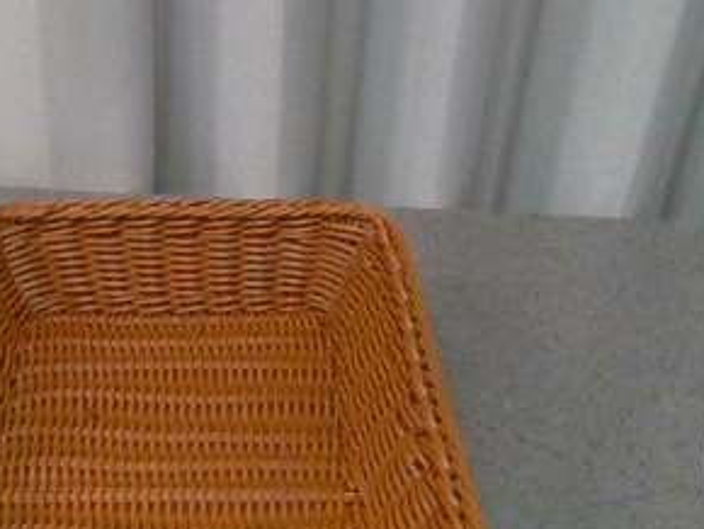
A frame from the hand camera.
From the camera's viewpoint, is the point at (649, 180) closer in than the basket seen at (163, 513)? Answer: No
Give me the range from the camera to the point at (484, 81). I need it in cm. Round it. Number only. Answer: 68
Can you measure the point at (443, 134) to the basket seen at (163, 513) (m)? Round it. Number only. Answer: 0.35
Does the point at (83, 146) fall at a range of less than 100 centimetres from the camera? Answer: Yes
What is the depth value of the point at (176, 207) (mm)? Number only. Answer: 541
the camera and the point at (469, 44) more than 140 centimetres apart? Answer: No
